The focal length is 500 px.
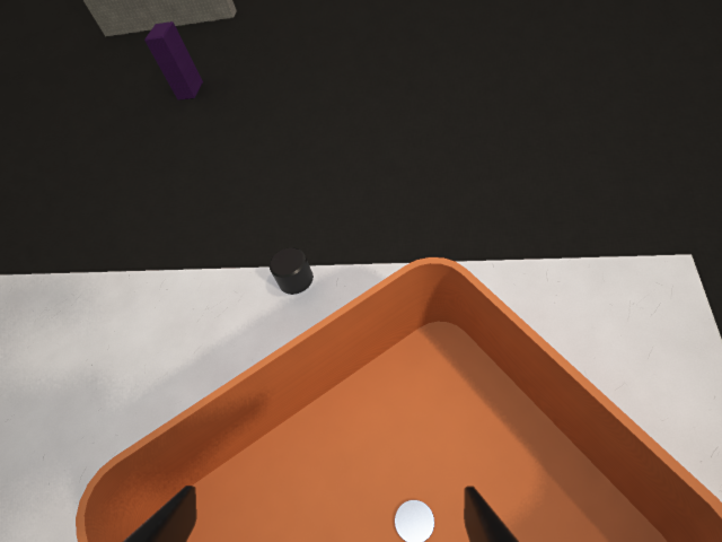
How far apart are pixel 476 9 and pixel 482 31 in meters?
0.156

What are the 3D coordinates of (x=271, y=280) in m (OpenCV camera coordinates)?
(-0.072, 0.008, 0.400)

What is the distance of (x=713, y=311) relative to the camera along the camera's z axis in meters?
0.975

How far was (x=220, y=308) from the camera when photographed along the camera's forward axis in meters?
0.393

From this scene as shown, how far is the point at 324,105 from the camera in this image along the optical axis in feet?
5.415

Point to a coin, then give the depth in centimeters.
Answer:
(414, 521), 27.1 centimeters

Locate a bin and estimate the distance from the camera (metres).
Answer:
(404,433), 0.303 metres

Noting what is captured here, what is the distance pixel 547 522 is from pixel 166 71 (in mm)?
1886

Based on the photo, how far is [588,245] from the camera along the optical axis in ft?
3.681

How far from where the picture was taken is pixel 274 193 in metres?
1.434

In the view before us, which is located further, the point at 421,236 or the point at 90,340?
the point at 421,236

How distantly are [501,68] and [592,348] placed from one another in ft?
4.855

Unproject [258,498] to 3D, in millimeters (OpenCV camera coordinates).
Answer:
(-61, 136, 296)

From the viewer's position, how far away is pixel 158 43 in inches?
65.75

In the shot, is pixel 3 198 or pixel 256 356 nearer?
pixel 256 356

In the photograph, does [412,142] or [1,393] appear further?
[412,142]

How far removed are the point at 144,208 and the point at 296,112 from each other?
577 millimetres

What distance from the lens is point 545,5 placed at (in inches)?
69.22

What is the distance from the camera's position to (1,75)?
90.42 inches

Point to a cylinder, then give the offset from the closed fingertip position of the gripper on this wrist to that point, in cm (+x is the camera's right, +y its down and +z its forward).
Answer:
(291, 270), offset (-4.3, -6.6, 23.0)
